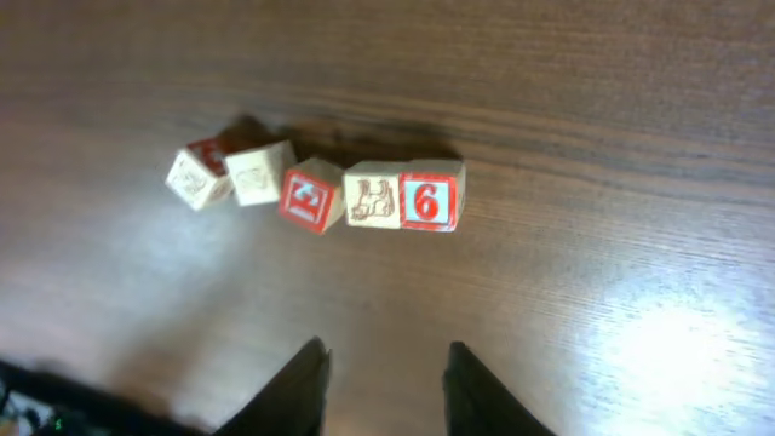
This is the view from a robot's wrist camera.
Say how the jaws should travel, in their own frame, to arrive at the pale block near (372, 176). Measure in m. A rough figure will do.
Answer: Left: 0.01 meters, then up: 0.01 meters, then forward: 0.12 meters.
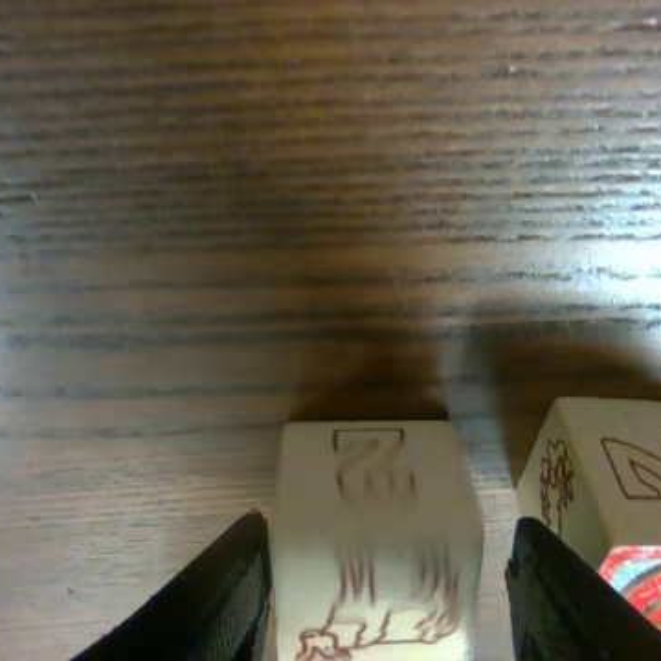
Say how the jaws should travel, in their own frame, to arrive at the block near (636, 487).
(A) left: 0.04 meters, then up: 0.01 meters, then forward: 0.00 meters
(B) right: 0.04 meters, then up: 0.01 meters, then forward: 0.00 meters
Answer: B
